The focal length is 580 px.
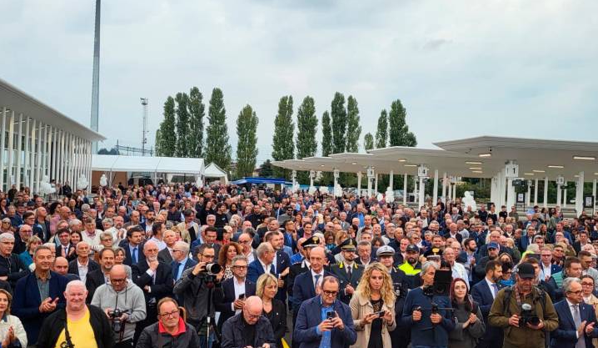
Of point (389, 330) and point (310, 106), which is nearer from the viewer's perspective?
point (389, 330)

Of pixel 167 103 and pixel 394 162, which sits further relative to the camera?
pixel 167 103

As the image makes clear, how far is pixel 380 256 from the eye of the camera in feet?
21.7

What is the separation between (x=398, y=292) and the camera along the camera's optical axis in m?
6.05

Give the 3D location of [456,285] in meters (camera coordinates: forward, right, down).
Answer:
(5.70, 1.58, 1.11)

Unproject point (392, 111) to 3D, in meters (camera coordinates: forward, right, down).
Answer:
(70.95, 11.52, -7.66)

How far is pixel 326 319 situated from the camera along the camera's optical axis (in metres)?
5.03

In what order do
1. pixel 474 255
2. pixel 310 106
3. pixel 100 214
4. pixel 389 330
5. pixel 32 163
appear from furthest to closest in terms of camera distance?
pixel 310 106
pixel 32 163
pixel 100 214
pixel 474 255
pixel 389 330

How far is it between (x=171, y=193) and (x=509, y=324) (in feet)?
65.2

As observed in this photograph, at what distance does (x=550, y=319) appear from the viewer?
18.0ft

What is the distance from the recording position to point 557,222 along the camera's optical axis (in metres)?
16.1

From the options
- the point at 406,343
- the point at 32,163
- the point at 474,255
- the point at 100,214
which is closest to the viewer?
the point at 406,343

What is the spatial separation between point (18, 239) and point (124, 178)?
4976 cm

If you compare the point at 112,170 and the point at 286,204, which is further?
the point at 112,170

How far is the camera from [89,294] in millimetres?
6475

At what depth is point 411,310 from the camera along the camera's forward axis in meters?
5.68

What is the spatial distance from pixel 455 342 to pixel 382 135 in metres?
66.9

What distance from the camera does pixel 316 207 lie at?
1744 centimetres

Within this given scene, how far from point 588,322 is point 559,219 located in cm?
1350

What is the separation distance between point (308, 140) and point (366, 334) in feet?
219

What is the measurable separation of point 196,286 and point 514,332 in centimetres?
316

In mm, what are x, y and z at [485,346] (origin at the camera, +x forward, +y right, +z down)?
(6529, 2149, 1981)

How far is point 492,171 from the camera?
35.8 meters
